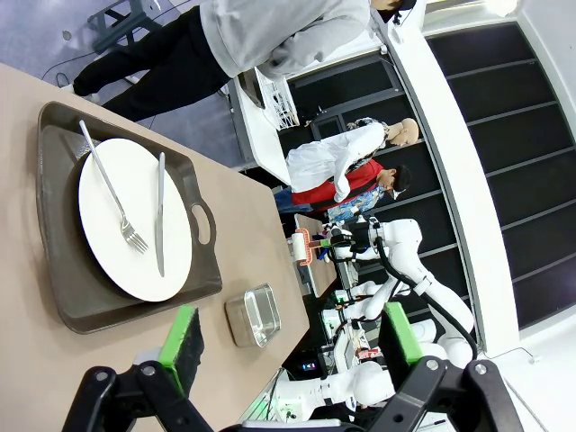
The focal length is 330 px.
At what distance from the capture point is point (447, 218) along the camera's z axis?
4.38 m

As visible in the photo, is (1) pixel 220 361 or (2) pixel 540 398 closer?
(1) pixel 220 361

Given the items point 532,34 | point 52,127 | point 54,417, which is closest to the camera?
point 54,417

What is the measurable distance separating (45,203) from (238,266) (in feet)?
1.74

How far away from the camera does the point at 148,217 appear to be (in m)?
0.49

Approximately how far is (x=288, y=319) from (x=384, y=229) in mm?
437

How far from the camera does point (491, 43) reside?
395.7 cm

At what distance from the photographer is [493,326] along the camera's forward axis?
3.72 metres

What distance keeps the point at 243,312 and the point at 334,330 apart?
1704mm

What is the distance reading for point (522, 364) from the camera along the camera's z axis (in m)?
2.97

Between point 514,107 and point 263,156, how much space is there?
175.70 inches

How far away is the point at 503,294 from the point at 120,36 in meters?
4.98

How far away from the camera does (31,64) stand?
1.12m

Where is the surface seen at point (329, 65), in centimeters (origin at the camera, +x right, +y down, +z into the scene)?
(71.4, -261.6, 505.2)

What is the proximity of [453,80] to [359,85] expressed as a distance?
1522 mm

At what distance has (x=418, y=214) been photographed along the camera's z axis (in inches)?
178.74

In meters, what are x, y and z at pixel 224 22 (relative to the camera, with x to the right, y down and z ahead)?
(-0.204, -0.643, 0.916)

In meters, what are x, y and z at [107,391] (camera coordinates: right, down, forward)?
(-0.057, 0.054, 0.083)

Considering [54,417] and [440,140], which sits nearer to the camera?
[54,417]

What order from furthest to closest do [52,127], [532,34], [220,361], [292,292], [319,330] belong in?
[532,34], [319,330], [292,292], [220,361], [52,127]

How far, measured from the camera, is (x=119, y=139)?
0.46 metres

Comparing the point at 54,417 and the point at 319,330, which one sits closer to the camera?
the point at 54,417

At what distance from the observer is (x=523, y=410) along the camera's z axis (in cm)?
220.3
